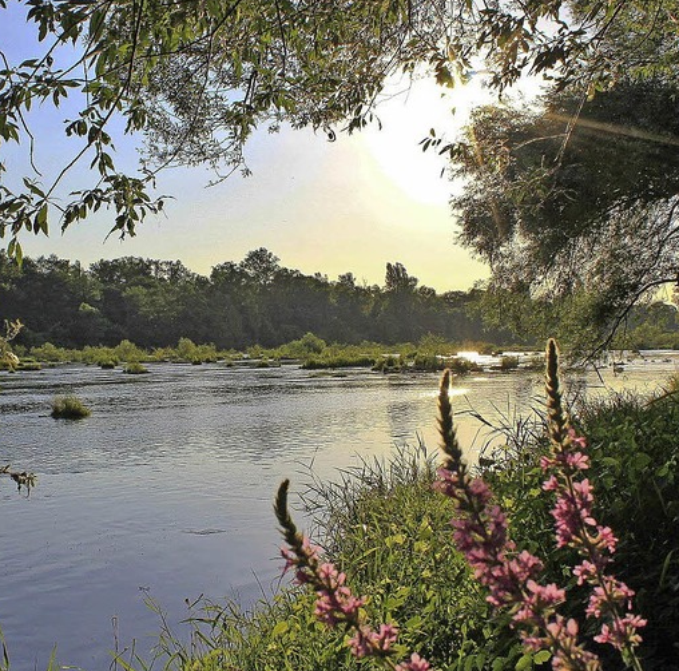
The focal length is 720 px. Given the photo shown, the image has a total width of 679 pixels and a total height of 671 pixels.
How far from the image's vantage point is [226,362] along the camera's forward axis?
2011 inches

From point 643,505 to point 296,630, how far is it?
2.09 m

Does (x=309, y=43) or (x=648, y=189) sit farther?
(x=648, y=189)

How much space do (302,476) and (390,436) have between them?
3.86m

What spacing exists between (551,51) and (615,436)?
9.88 feet

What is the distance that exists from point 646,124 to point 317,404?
11927 mm

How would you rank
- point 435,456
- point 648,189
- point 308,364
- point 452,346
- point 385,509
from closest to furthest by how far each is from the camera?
point 385,509 < point 435,456 < point 648,189 < point 308,364 < point 452,346

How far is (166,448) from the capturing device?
1456 centimetres

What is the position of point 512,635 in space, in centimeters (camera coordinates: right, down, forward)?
(79, 137, 334)

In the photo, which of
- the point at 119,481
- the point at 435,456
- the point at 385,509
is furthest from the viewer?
the point at 119,481

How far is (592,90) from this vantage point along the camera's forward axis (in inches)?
214

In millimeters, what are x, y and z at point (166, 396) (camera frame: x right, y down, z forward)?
(-6028, 2120, 25133)

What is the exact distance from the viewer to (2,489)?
11619mm

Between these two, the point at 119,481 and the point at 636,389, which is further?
the point at 636,389

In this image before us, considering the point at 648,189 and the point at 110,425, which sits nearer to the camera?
the point at 648,189

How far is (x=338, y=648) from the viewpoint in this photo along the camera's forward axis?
144 inches

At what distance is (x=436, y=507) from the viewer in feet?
22.3

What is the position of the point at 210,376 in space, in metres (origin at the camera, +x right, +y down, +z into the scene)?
(-6.56, 2.08, 36.72)

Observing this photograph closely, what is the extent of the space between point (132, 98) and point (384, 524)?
4062mm

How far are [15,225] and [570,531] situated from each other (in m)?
2.81

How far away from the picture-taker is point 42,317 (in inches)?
2823

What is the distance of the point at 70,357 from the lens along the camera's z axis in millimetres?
55668

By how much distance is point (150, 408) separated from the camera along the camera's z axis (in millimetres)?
21421
